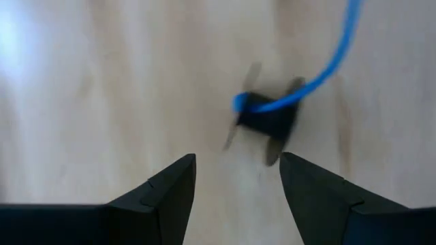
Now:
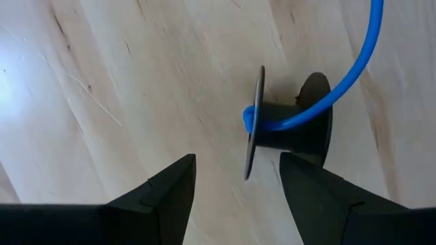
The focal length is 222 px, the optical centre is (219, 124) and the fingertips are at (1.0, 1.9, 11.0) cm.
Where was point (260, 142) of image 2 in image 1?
[242, 122]
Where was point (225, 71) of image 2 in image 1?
[227, 63]
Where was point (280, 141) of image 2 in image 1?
[258, 123]
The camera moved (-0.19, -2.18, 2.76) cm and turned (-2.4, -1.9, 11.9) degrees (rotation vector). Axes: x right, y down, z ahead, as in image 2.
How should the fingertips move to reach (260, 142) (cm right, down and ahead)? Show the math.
Same point in image 1: (242, 122)
Lens distortion: small
Without the rotation = (242, 122) rotated by (2.4, 1.9, -11.9) degrees = (248, 107)
Disparity in y = 107 - 142 = -35 px
Pixels from centre = 107 - 124 = -17 px
Depth = (focal length · move down - pixels from centre · move ahead) / disparity = (222 · (-2.18) - (-17) · 2.76) / (-35) = (-483.96 - (-46.92)) / (-35) = -437.04 / (-35) = 12.5 cm
Right of the camera = (x - centre x) · depth / focal length = (260 - 219) · 12.5 / 222 = 2.3 cm
Down from the camera = (y - centre y) · depth / focal length = (142 - 124) · 12.5 / 222 = 1.0 cm
From the fingertips = (right, down, depth) - fingertips = (2.3, 1.0, 12.5) - (1.0, 1.9, 11.0) = (1.3, -0.9, 1.5) cm
Is that point where the fingertips would close? no
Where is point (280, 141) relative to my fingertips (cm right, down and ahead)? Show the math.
Same point in image 1: (258, 123)
Lens distortion: small
Without the rotation = (258, 123) rotated by (2.4, 1.9, -11.9) degrees = (264, 105)
Disparity in y = 105 - 141 = -36 px
Pixels from centre = 105 - 124 = -19 px
Depth = (focal length · move down - pixels from centre · move ahead) / disparity = (222 · (-2.18) - (-19) · 2.76) / (-36) = (-483.96 - (-52.44)) / (-36) = -431.52 / (-36) = 12.0 cm
Right of the camera = (x - centre x) · depth / focal length = (280 - 219) · 12.0 / 222 = 3.3 cm
Down from the camera = (y - centre y) · depth / focal length = (141 - 124) · 12.0 / 222 = 0.9 cm
From the fingertips = (right, down, depth) - fingertips = (3.3, 0.9, 12.0) - (1.0, 1.9, 11.0) = (2.3, -1.0, 1.0) cm
Is that point where the fingertips would close? maybe
